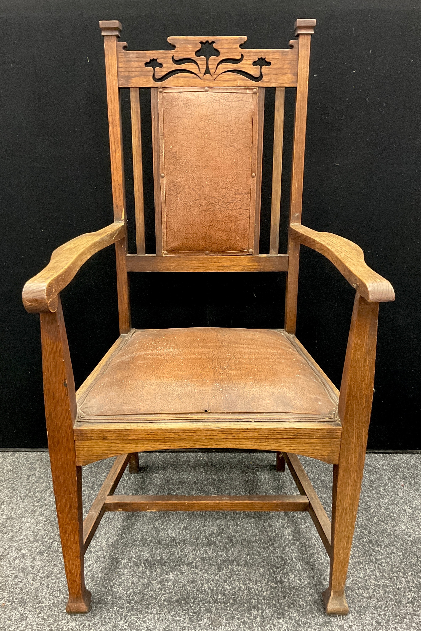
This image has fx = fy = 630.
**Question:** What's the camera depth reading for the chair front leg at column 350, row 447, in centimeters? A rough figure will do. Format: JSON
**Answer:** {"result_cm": 118}

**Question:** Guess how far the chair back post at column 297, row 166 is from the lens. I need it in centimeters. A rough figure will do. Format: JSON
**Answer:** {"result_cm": 150}

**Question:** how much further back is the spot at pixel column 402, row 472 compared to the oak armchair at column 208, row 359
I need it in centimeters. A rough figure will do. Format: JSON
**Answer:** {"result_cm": 49}

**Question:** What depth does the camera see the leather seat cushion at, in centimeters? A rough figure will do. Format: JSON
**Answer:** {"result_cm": 124}

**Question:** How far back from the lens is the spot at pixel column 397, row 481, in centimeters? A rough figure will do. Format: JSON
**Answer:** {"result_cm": 175}

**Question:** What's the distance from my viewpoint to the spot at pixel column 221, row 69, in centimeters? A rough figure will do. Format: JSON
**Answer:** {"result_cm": 145}

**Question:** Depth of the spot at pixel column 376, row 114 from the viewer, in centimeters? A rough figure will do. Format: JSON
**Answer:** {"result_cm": 166}

